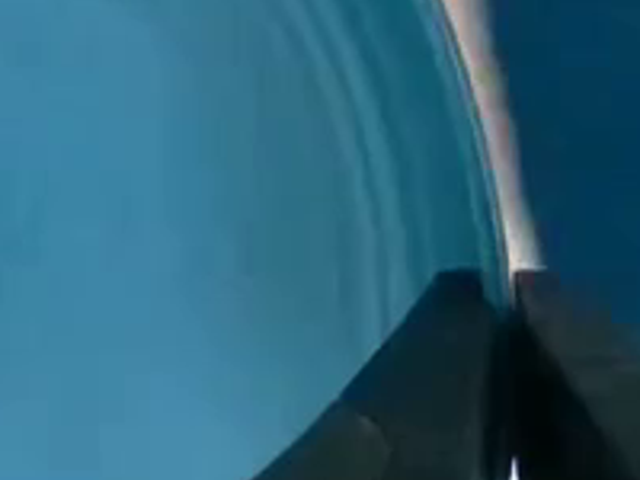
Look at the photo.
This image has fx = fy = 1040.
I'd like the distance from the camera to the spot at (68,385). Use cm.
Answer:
14.5
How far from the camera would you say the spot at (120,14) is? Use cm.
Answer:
13.2
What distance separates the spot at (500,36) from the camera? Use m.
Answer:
0.215
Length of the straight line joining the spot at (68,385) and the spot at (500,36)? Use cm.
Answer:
11.8
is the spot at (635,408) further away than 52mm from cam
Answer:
Yes
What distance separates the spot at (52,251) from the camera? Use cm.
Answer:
14.2
